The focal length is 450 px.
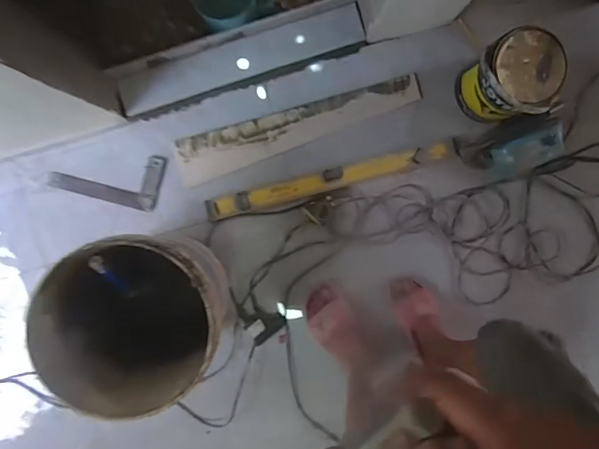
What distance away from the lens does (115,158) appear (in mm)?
1080

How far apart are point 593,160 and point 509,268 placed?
1.176ft

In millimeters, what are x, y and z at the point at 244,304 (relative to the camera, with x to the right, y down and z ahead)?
(-132, 194, 1109)

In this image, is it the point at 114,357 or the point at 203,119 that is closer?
the point at 114,357

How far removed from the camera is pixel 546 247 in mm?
1132

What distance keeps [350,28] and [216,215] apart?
21.47 inches

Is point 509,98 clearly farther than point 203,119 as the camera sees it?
No

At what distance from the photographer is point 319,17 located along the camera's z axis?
1.026 metres

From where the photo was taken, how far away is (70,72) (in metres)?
0.787

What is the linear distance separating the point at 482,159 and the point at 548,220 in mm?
245

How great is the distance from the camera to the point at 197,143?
3.546 ft

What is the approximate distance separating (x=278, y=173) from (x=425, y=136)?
39.0cm

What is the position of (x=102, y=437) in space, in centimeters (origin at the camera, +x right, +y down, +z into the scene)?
(-48.3, 52.6, 116.0)

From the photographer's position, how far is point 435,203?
3.628 ft

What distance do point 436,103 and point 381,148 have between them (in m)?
0.179

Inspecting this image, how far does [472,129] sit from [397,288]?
43.2 centimetres

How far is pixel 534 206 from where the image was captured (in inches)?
44.10

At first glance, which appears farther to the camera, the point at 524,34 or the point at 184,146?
the point at 184,146

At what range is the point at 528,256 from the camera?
113.2 cm

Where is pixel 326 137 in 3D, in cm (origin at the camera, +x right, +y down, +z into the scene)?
(7.0, -21.7, 110.4)

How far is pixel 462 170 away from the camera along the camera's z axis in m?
1.095
